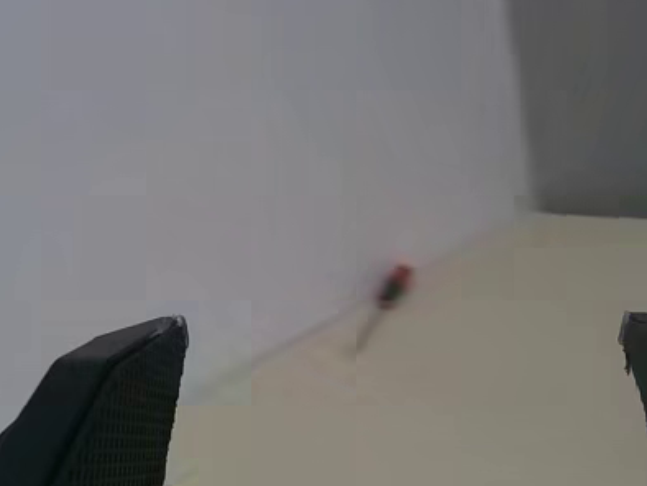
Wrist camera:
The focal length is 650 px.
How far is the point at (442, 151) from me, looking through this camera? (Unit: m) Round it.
0.85
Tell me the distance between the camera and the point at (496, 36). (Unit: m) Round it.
0.92
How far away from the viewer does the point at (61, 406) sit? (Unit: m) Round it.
0.07
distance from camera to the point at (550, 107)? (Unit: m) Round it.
0.92
